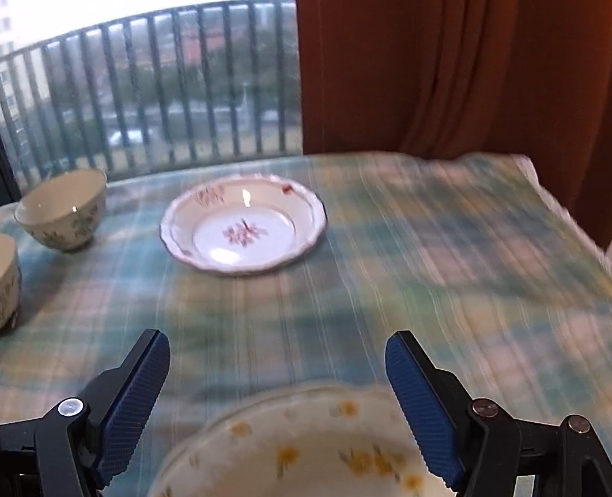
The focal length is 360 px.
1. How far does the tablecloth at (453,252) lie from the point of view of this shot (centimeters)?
~37.1 cm.
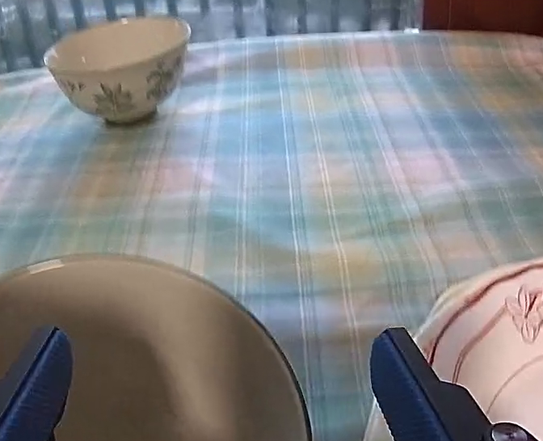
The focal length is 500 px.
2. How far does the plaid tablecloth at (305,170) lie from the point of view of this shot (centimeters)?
~34.4 cm.
